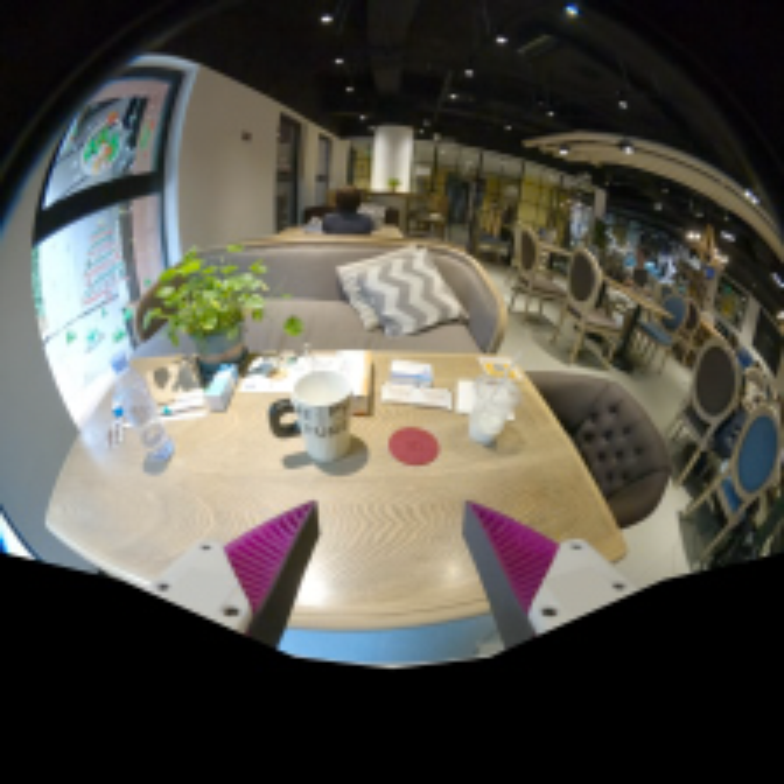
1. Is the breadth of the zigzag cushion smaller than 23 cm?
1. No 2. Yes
1
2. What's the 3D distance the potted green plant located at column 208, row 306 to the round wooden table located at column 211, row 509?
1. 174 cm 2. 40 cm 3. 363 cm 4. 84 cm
2
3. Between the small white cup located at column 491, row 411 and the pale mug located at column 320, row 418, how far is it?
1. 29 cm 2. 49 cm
1
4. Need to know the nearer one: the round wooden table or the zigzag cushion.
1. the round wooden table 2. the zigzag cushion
1
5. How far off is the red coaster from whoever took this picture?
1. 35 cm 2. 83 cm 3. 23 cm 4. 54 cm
4
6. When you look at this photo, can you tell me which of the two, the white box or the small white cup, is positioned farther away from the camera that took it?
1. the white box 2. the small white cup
1
